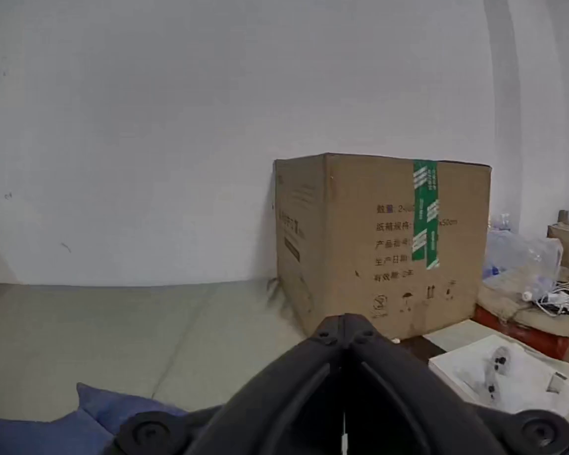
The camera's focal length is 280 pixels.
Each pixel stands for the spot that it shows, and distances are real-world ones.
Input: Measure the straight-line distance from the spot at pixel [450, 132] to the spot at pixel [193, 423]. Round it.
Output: 169 centimetres
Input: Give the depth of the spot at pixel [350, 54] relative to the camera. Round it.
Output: 111 centimetres
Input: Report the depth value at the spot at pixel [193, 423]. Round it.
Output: 6 centimetres
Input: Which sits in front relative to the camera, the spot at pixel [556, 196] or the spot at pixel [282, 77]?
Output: the spot at pixel [282, 77]
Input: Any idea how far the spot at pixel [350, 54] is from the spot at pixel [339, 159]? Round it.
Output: 87 centimetres
